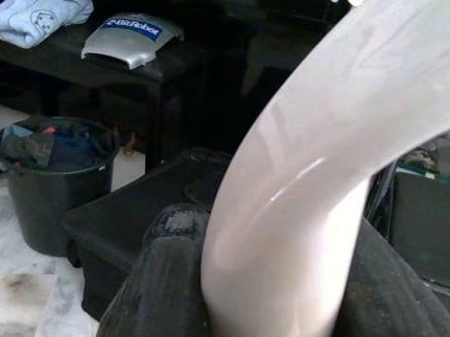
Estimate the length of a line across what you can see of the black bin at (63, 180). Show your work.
Actual size ~ 24.5 cm
Edges: (12, 199), (112, 164)
Size in the image = sqrt((112 - 12)**2 + (199 - 164)**2) = 106 px
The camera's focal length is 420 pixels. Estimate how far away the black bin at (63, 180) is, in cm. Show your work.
Depth = focal length * actual size / size in the image = 420 * 24.5 / 106 = 97.1 cm
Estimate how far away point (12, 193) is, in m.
0.953
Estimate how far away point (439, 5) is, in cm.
6.0
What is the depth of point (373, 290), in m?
0.063
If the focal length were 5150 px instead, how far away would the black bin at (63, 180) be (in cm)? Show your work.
Depth = focal length * actual size / size in the image = 5150 * 24.5 / 106 = 1190.3 cm
